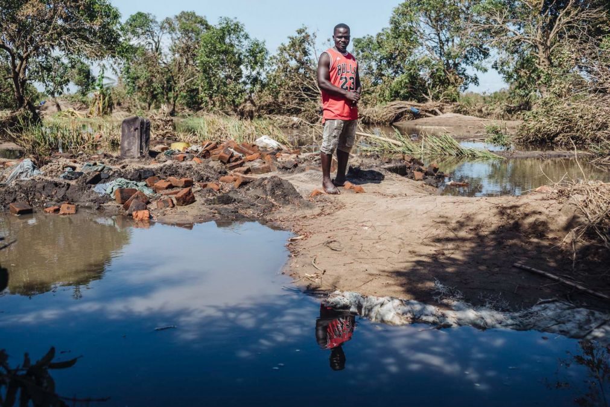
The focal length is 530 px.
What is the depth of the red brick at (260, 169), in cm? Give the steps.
Opposite edges: (250, 170), (271, 167)
Actual size ≈ 34.5 cm
Size in the image = √((271 - 250)² + (170 - 167)²) = 21 px
Depth = focal length · actual size / size in the image = 530 · 34.5 / 21 = 870.7 cm
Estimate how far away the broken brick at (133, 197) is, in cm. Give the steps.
Opposite edges: (123, 204), (148, 197)
Actual size ≈ 32.6 cm
Size in the image = √((148 - 123)² + (204 - 197)²) = 26 px
Depth = focal length · actual size / size in the image = 530 · 32.6 / 26 = 664.5 cm
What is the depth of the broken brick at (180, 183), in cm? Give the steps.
Opposite edges: (167, 179), (193, 181)
Actual size ≈ 36.1 cm
Size in the image = √((193 - 167)² + (181 - 179)²) = 26 px
Depth = focal length · actual size / size in the image = 530 · 36.1 / 26 = 735.9 cm
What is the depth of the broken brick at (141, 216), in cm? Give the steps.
Opposite edges: (132, 216), (150, 215)
Actual size ≈ 21.1 cm
Size in the image = √((150 - 132)² + (216 - 215)²) = 18 px
Depth = focal length · actual size / size in the image = 530 · 21.1 / 18 = 621.3 cm
